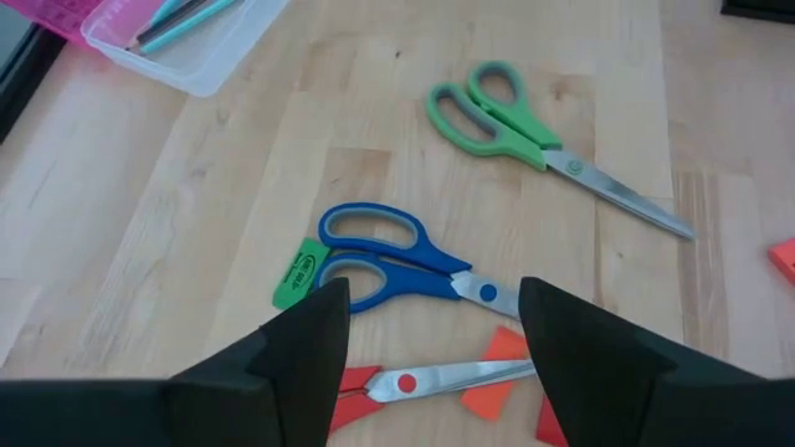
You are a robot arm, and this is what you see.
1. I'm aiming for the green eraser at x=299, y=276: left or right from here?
Left
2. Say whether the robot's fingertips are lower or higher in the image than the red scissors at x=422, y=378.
Higher
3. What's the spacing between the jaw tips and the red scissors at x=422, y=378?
About 131 mm
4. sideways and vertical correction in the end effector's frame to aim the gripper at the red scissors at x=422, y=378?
2 mm right and 100 mm down
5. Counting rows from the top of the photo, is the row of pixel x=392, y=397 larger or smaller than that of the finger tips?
Larger
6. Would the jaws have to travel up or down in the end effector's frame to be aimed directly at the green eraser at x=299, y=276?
Down
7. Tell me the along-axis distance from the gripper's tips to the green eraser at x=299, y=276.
About 136 mm
